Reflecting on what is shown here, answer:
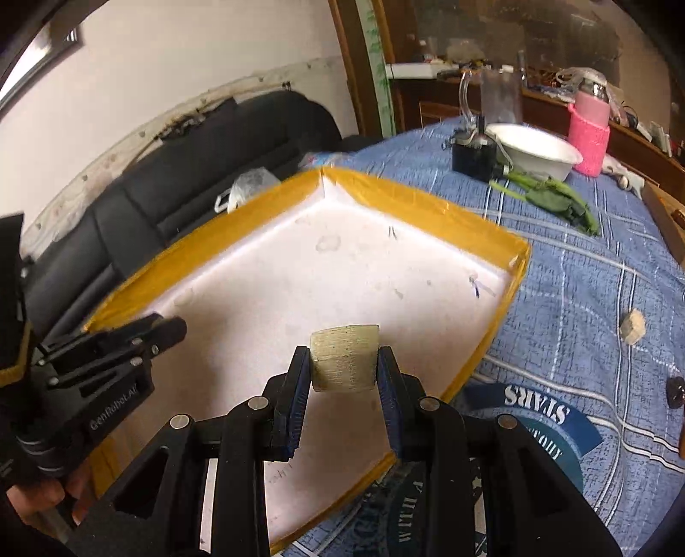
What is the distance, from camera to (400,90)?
33.57 inches

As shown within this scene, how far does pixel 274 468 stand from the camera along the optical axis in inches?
4.69

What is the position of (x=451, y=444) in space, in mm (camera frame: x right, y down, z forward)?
(29, 42, 55)

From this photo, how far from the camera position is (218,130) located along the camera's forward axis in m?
0.756

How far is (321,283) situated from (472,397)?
13.8 centimetres

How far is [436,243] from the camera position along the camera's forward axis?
21.6 centimetres

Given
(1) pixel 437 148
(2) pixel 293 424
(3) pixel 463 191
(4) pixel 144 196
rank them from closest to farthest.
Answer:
1. (2) pixel 293 424
2. (3) pixel 463 191
3. (1) pixel 437 148
4. (4) pixel 144 196

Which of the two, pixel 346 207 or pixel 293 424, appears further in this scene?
pixel 346 207

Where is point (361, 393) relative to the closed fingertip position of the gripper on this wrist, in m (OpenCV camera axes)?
(0.011, 0.026, 0.014)

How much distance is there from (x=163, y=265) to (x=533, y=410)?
305 mm

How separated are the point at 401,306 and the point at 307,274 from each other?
84 millimetres

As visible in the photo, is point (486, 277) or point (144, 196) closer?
point (486, 277)

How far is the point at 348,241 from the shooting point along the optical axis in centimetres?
23.8

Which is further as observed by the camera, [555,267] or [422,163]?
[422,163]

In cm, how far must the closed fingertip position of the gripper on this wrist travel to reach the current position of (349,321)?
5.3

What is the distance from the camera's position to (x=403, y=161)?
32.8 cm

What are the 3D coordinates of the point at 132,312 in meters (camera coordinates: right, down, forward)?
(-0.196, 0.025, 0.192)

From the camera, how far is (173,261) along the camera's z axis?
8.19 inches

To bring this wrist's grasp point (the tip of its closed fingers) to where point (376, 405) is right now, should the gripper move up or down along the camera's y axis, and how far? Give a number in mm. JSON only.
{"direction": "down", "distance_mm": 31}

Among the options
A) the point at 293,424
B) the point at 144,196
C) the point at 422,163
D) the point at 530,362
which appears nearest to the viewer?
the point at 293,424

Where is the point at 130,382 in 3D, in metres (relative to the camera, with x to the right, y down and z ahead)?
(-0.095, 0.044, 0.085)

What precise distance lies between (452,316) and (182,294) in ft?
0.771

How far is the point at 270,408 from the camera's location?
0.074 meters

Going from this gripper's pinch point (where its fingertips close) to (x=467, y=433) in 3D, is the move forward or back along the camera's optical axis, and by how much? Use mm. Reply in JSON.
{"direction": "back", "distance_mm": 66}

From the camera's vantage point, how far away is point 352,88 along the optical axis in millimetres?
1020

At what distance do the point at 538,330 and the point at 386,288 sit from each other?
0.118 meters

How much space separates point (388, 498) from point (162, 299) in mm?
244
